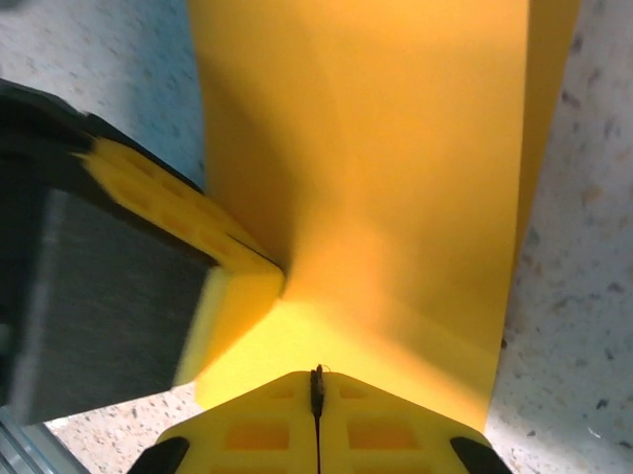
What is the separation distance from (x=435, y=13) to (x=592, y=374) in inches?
3.39

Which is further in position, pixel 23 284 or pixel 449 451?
pixel 23 284

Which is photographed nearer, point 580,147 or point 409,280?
point 580,147

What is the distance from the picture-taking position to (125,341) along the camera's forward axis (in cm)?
8.8

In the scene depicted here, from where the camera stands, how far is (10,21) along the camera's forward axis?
0.647ft

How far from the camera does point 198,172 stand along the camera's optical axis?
0.142 meters

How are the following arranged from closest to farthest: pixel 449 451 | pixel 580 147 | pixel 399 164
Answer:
pixel 449 451 → pixel 580 147 → pixel 399 164

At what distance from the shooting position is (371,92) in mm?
104

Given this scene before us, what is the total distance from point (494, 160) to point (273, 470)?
0.247 ft

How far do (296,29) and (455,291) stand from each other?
0.081 m

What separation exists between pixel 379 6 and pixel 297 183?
1.96 inches

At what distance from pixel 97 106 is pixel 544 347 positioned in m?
0.180

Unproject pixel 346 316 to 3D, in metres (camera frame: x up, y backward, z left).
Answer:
(-0.023, -0.117, -0.009)

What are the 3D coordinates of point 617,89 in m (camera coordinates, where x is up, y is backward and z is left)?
(0.028, -0.078, -0.057)

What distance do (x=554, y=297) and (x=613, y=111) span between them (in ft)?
0.128

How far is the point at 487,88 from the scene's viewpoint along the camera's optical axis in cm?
8.9

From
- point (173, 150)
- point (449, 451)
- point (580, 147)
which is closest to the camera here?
point (449, 451)

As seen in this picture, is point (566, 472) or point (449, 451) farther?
point (566, 472)

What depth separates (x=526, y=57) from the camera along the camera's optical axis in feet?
0.278

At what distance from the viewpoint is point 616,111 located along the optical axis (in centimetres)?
7.8

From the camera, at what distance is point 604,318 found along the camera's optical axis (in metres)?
0.084

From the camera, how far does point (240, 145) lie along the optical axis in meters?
0.130

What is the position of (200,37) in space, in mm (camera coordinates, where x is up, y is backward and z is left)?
(65, -132, 38)
